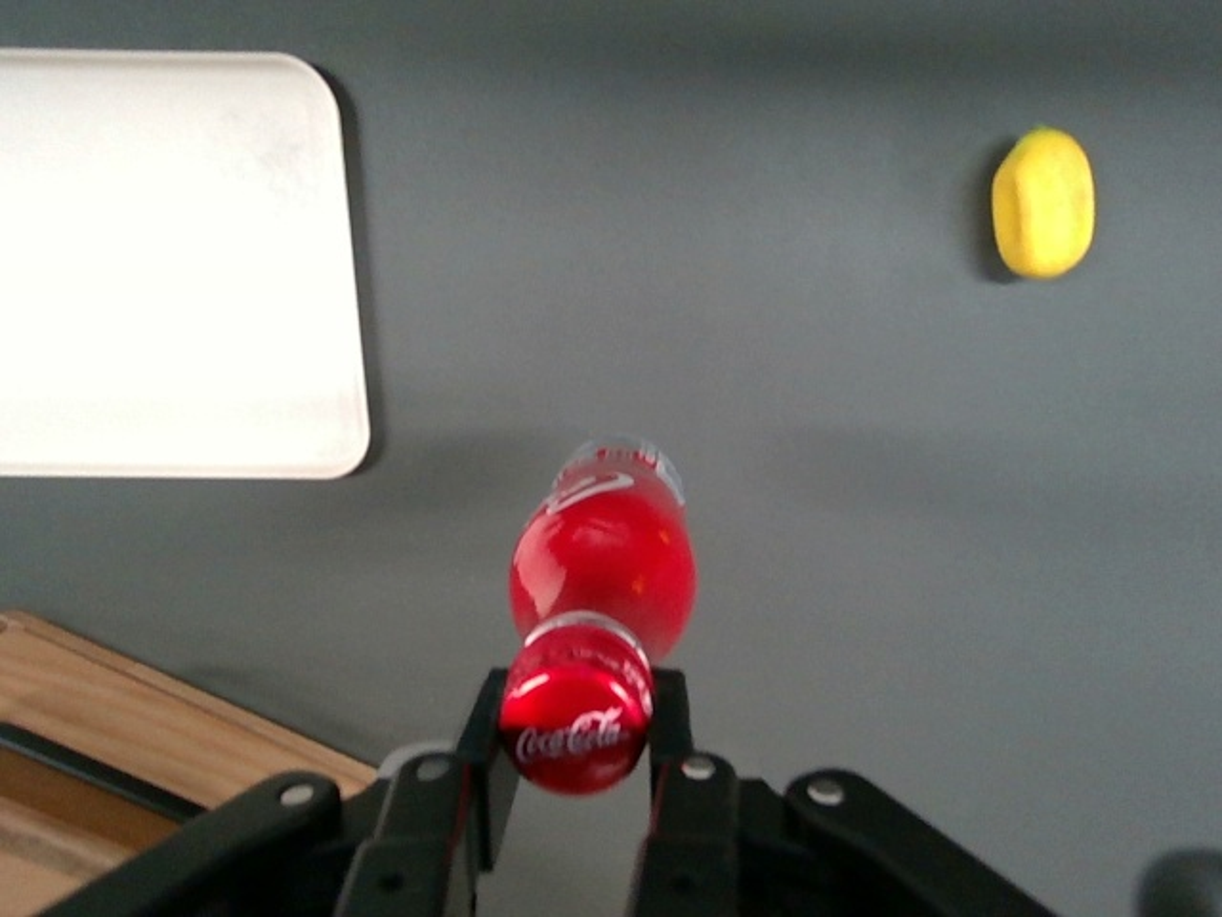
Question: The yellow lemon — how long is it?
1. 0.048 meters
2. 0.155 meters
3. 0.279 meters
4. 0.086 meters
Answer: 4

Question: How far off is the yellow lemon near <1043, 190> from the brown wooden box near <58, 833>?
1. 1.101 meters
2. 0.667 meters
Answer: 2

